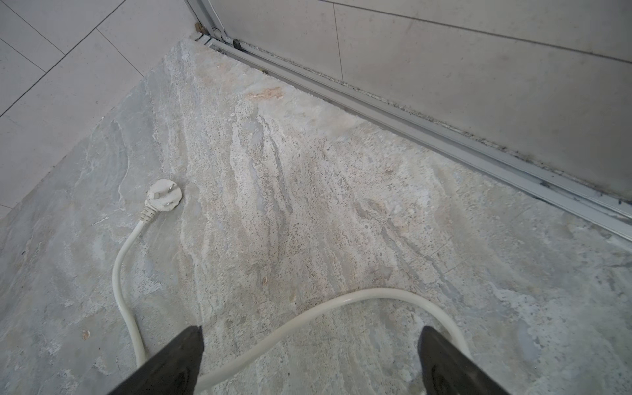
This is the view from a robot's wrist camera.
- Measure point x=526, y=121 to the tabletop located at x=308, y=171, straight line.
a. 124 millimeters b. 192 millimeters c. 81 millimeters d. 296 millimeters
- b.
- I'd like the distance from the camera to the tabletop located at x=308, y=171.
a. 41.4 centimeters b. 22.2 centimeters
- b.
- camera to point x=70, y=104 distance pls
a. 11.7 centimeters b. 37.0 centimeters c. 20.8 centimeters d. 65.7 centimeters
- b.
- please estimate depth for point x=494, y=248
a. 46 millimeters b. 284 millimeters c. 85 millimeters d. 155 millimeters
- d.
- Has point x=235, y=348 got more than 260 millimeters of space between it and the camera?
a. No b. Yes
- a.
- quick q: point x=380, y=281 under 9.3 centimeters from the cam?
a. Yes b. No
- b.
